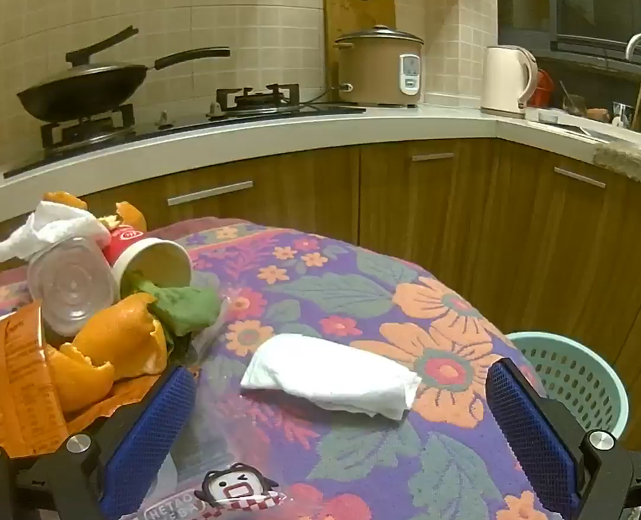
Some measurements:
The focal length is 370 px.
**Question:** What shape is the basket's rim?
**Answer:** Round

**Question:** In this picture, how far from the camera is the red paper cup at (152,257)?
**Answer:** 25.8 centimeters

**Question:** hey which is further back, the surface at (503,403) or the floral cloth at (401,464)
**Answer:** the floral cloth at (401,464)

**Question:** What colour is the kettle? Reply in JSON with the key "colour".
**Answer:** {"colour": "white"}

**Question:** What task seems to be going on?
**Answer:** The gripper seems to be clearing rubbish off a table.

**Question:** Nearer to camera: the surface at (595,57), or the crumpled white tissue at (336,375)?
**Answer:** the crumpled white tissue at (336,375)

